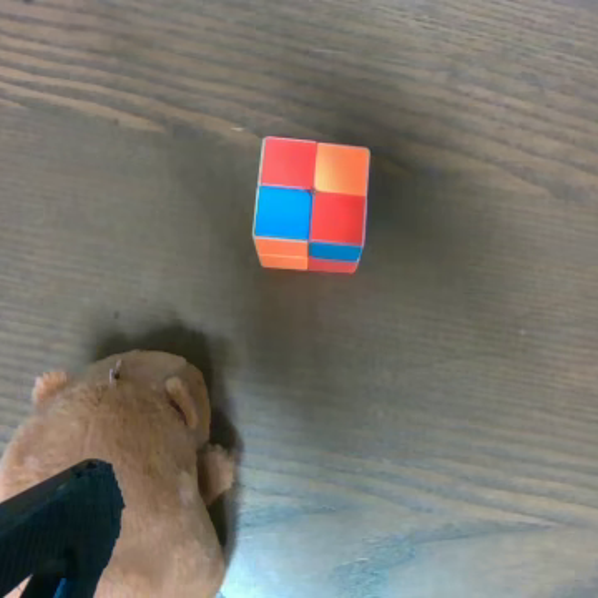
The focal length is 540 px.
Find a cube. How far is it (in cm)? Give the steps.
Position in the image: (308, 226)
Edges: (305, 269), (316, 141)
Apparent span = √((316 - 305)² + (269 - 141)²) = 128 px
True span ≈ 6.2 cm
Depth = focal length · true span / apparent span = 540 · 6.2 / 128 = 26.2 cm
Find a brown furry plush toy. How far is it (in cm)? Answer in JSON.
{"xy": [123, 414], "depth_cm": 19.4}
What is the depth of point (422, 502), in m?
0.27
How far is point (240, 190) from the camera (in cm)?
29.3
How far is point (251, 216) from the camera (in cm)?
29.1
